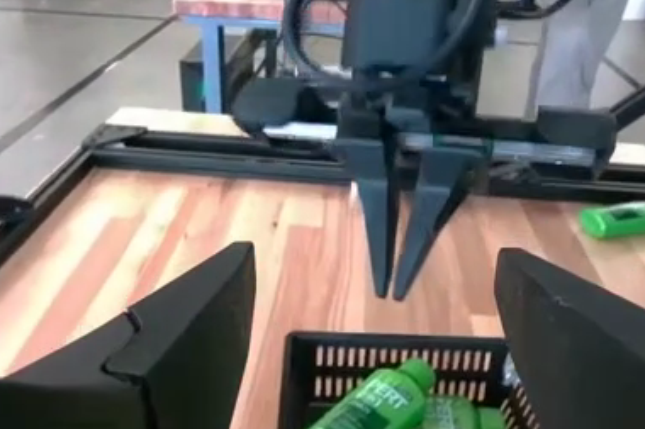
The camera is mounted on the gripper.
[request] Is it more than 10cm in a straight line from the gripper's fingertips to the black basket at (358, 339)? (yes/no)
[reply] yes
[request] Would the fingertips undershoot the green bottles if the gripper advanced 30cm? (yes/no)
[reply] no
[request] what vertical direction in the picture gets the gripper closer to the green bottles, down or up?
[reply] down
